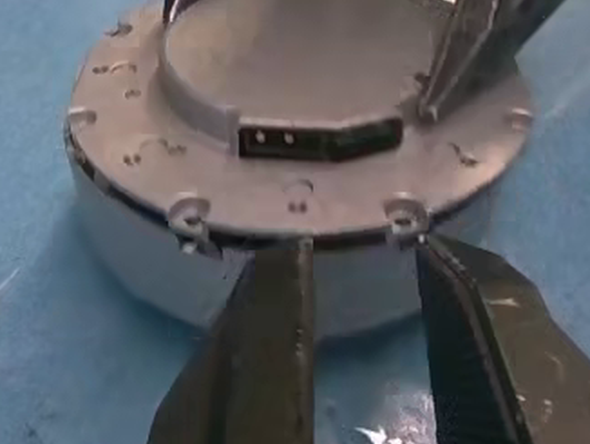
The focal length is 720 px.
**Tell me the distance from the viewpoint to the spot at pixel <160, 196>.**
12.4 cm

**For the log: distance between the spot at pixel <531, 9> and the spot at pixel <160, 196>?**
7.6 cm

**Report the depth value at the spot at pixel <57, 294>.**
15.6 cm

